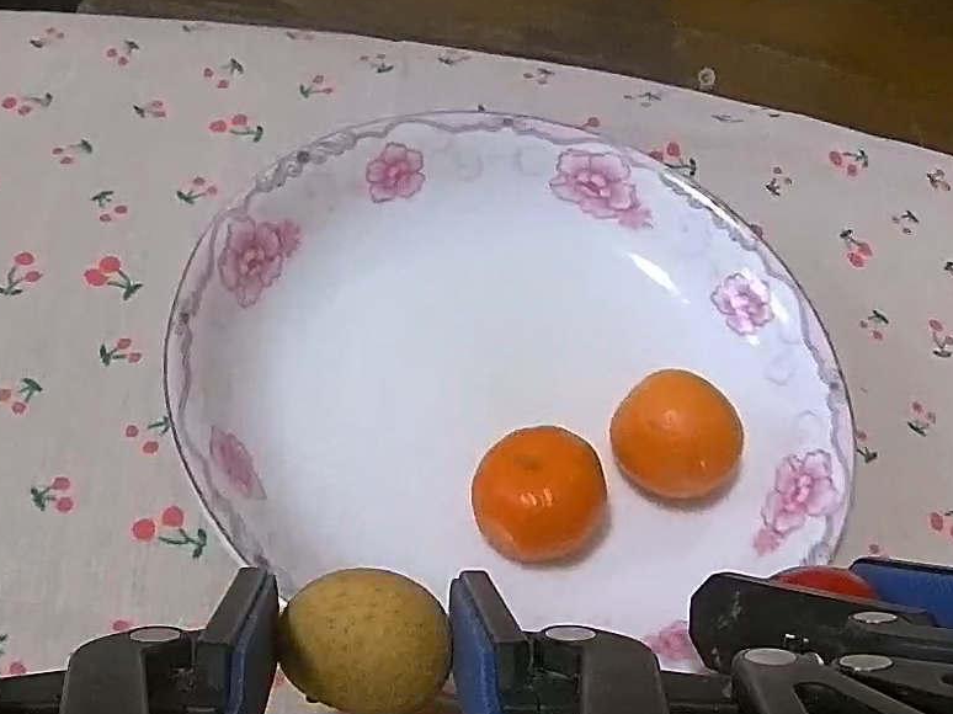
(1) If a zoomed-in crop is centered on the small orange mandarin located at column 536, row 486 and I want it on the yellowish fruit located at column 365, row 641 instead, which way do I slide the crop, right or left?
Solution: left
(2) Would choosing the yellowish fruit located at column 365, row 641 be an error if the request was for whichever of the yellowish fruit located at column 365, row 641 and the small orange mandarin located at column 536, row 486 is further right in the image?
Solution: yes
